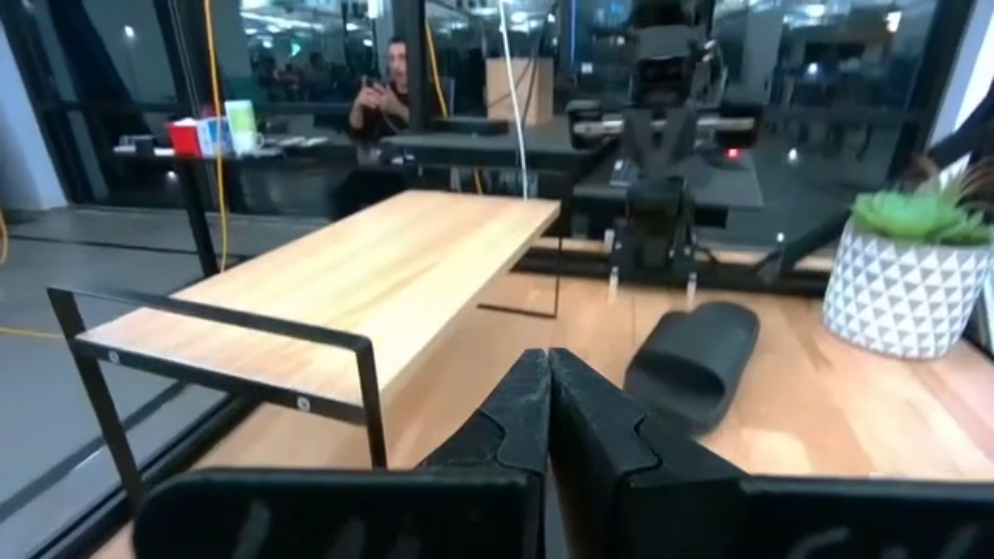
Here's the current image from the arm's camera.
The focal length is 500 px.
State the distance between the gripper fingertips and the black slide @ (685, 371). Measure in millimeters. roughly 386mm
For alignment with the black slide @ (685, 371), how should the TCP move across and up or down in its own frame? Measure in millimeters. right 156mm, down 175mm
